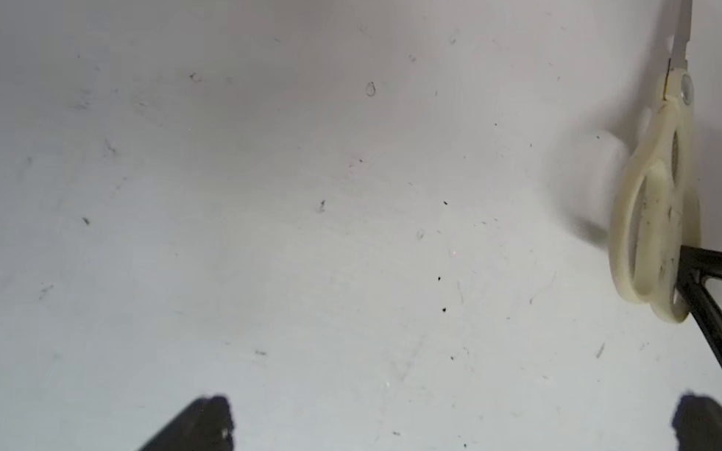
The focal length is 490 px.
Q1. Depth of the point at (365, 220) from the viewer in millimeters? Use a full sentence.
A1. The point at (365, 220) lies at roughly 203 millimeters from the camera.

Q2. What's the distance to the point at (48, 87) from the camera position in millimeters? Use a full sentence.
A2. The point at (48, 87) appears at a camera distance of 169 millimeters.

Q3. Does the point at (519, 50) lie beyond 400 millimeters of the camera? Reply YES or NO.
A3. NO

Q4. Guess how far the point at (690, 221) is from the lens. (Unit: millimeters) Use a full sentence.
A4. The point at (690, 221) is at a depth of 238 millimeters.

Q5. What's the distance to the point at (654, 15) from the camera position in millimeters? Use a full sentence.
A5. The distance between the lens and the point at (654, 15) is 247 millimeters.

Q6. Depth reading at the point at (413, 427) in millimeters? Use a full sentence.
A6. In camera coordinates, the point at (413, 427) has a depth of 215 millimeters.

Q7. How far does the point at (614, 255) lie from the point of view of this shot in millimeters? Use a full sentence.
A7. The point at (614, 255) sits 226 millimeters from the camera.

